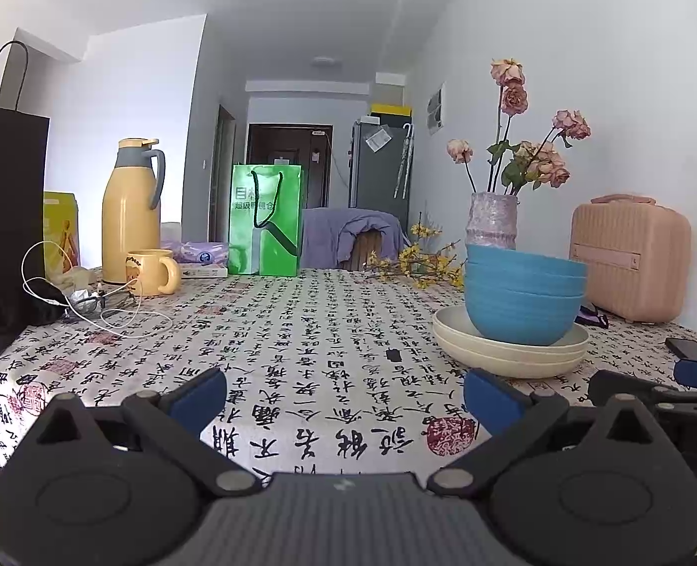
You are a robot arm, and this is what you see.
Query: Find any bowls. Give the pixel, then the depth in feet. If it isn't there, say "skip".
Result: x=523, y=296, 1.1 feet
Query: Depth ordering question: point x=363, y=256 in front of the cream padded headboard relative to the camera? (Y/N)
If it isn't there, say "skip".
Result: skip
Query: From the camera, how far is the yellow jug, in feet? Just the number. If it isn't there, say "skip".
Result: 2.1
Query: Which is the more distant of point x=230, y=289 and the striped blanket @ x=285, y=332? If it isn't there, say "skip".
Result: skip
